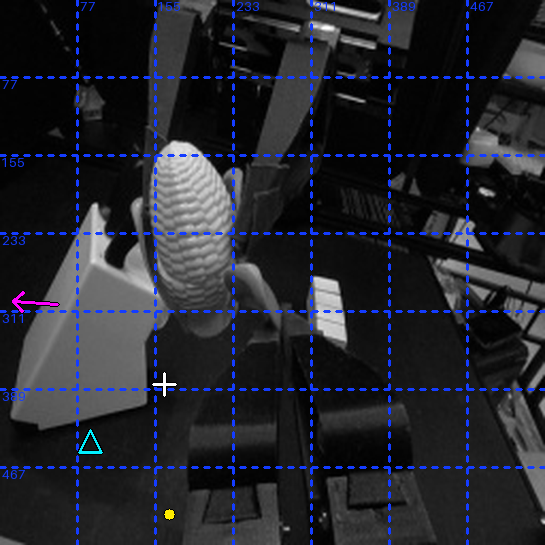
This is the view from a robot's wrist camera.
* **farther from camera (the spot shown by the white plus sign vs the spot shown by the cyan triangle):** The spot shown by the white plus sign
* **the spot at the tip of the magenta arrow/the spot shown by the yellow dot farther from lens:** The spot at the tip of the magenta arrow
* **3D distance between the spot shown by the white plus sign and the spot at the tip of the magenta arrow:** 19 cm
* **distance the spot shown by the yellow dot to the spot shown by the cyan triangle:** 9 cm
